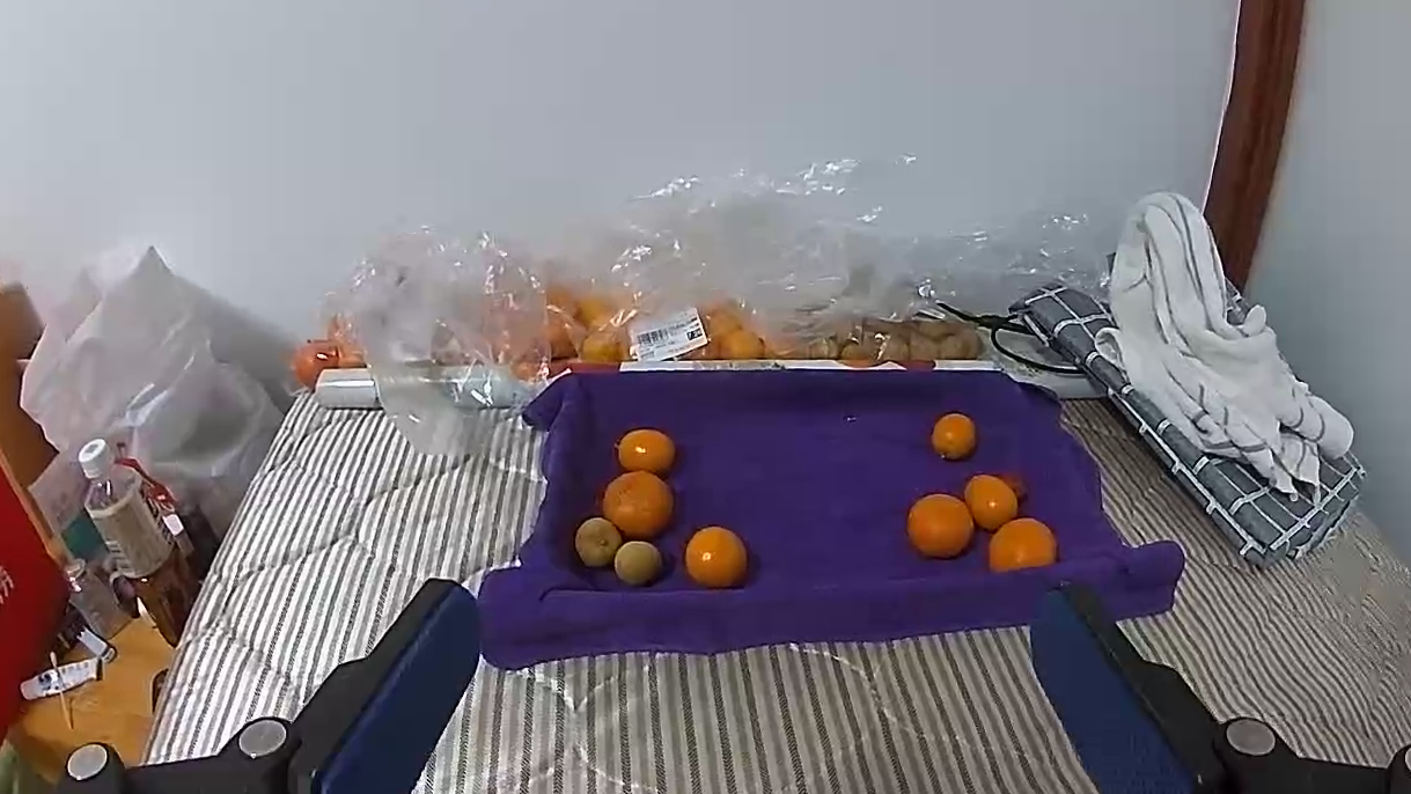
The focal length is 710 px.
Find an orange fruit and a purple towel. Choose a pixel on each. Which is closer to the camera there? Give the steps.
Orange fruit: at (636, 502), depth ≈ 40.1 cm
Purple towel: at (815, 465), depth ≈ 48.1 cm
Compare the depths: 40.1 < 48.1
Closer to the camera: orange fruit
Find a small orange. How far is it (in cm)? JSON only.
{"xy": [712, 554], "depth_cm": 37.4}
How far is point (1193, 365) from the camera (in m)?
0.48
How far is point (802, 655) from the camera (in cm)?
35.6
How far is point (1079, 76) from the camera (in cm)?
60.7
